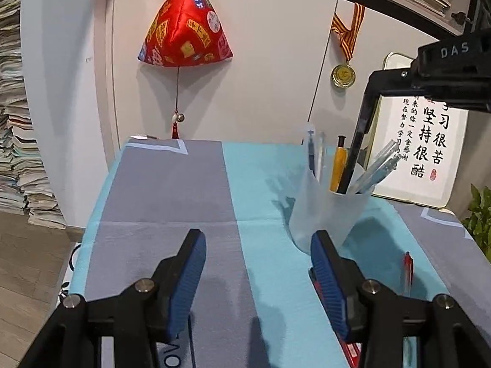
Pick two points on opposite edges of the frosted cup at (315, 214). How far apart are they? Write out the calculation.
Real span ≈ 6.9 cm
Edge pixels: (294, 205), (351, 229)
Span in pixels = √((351 − 294)² + (229 − 205)²) = 62 px
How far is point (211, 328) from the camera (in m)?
0.194
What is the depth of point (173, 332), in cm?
6.4
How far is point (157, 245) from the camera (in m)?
0.255
